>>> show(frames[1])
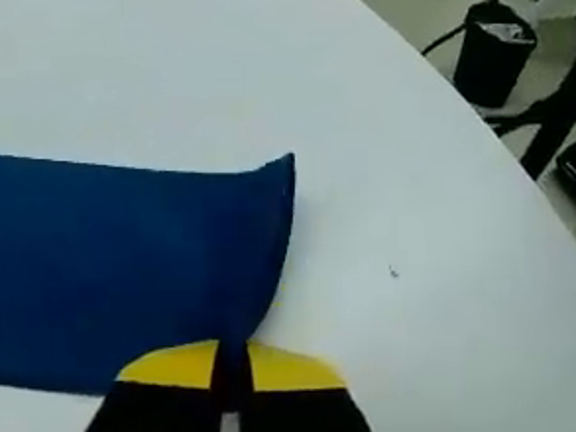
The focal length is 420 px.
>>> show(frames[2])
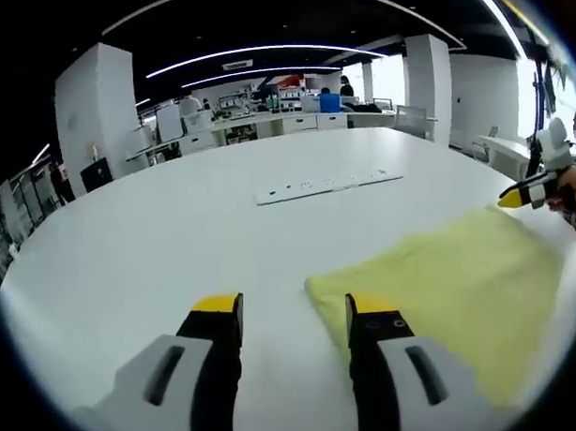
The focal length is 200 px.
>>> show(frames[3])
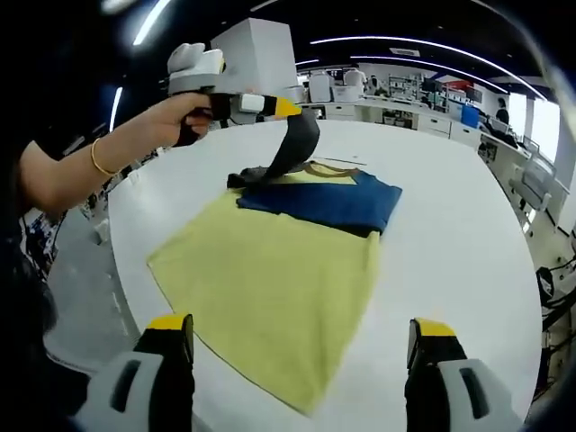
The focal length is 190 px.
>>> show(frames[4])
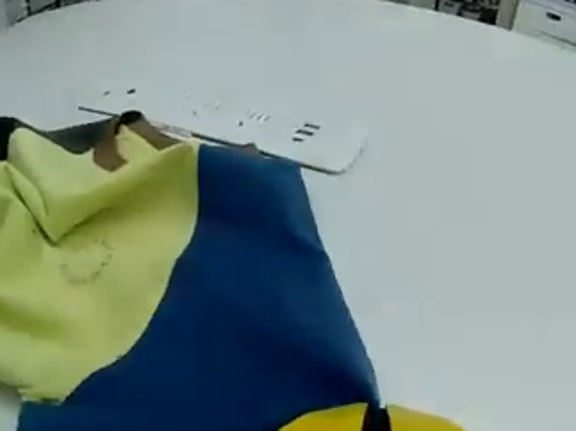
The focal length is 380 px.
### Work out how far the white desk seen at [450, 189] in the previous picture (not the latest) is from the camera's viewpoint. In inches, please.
12.9 in.

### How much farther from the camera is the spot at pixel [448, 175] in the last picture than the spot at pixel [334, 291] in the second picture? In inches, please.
2.8 in.

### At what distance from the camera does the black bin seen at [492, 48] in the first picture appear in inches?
46.1 in.

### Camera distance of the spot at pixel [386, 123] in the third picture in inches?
151.1 in.

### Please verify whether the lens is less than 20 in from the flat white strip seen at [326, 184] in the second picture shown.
Yep.

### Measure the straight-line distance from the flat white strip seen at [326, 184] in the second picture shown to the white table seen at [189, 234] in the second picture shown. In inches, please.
9.3 in.

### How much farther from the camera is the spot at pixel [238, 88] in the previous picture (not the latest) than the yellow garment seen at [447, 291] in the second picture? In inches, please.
86.3 in.

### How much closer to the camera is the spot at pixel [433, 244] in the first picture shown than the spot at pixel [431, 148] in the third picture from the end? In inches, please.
14.9 in.

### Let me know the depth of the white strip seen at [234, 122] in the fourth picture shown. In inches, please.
11.2 in.

